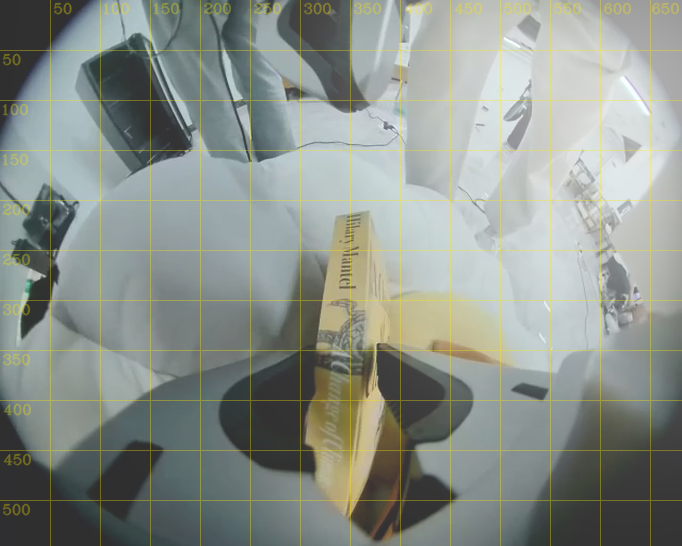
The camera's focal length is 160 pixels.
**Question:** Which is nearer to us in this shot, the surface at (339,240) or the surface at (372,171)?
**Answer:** the surface at (339,240)

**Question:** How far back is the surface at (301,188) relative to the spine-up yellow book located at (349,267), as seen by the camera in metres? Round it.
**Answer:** 0.08 m

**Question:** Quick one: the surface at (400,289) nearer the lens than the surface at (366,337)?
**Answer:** no

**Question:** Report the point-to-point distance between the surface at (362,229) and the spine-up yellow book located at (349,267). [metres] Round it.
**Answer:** 0.03 m

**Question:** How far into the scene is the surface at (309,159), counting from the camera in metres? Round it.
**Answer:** 0.20 m

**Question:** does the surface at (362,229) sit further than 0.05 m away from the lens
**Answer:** yes

